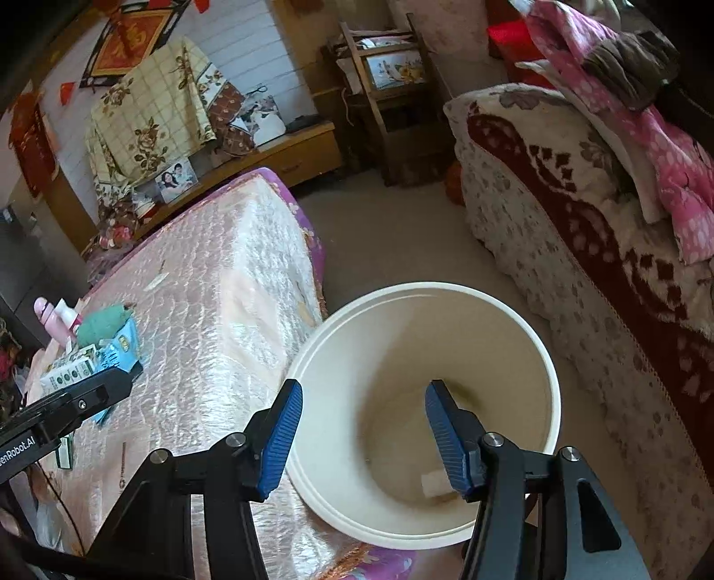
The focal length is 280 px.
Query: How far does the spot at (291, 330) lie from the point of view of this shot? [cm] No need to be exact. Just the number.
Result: 37
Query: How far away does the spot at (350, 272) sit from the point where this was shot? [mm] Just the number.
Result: 948
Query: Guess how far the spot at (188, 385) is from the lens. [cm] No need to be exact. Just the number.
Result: 19
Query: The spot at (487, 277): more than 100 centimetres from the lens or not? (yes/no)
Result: No
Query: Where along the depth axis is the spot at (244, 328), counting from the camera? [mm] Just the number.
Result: 260
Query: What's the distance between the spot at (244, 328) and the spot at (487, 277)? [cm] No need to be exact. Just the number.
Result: 70
